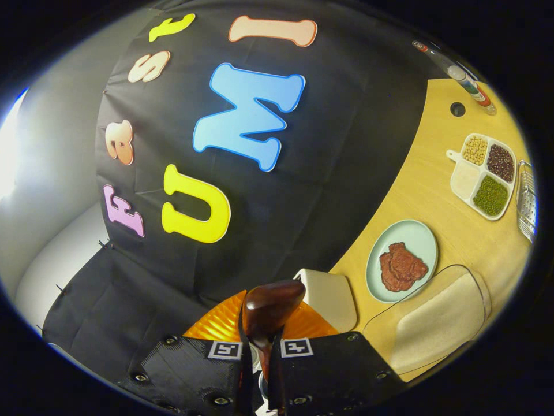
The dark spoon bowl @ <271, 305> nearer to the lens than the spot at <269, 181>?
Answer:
Yep
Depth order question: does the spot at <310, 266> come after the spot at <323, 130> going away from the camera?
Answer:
Yep
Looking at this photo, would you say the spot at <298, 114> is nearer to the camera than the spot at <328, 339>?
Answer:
Nope
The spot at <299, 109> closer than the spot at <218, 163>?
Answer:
Yep
